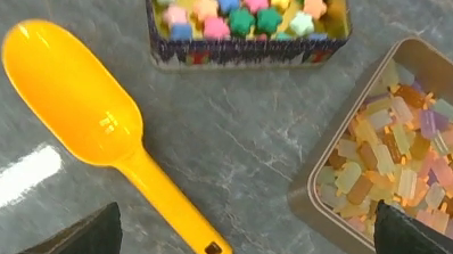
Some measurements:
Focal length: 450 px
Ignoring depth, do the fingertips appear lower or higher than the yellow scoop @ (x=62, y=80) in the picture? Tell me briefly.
In the picture, the fingertips appear lower than the yellow scoop @ (x=62, y=80).
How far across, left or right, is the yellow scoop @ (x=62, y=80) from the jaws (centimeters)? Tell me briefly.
Best guess: 14.1 cm left.
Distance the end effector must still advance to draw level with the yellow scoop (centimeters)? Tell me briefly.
Around 18.1 cm forward.
